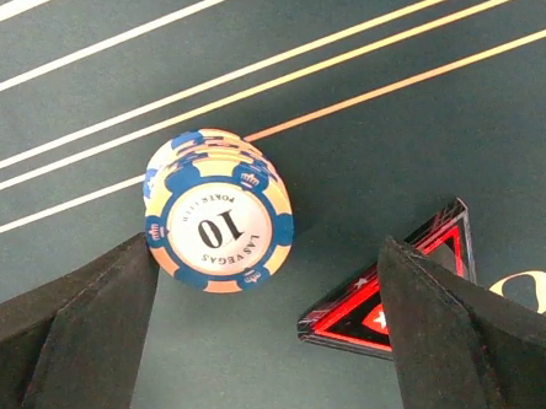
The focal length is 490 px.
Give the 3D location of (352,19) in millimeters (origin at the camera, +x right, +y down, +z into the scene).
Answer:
(22, -51, 131)

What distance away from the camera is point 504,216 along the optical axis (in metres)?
0.157

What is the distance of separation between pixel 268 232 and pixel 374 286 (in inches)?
1.92

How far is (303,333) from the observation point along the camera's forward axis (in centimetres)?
17.0

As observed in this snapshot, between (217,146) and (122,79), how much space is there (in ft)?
0.114

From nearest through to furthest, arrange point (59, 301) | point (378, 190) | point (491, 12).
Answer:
point (59, 301), point (491, 12), point (378, 190)

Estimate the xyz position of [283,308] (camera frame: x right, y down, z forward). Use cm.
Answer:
(0.4, 3.6, 17.0)

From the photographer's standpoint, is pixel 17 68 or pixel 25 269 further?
pixel 25 269

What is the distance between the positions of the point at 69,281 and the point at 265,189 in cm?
5.1

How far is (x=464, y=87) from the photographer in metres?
0.139

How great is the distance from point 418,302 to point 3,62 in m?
0.128

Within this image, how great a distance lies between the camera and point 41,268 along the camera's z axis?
162mm

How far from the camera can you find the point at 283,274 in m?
0.164

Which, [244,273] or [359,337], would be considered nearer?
[244,273]

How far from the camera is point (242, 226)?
0.130 m

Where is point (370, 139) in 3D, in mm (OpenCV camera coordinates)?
(29, -20, 145)

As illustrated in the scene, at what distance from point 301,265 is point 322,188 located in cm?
2.9

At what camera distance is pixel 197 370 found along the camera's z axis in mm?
181

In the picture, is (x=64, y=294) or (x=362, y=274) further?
(x=362, y=274)

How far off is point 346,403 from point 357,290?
0.055 meters

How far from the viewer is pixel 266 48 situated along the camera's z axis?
0.439 feet

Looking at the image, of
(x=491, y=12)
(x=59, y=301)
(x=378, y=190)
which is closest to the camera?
(x=59, y=301)

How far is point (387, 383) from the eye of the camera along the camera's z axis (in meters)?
0.185
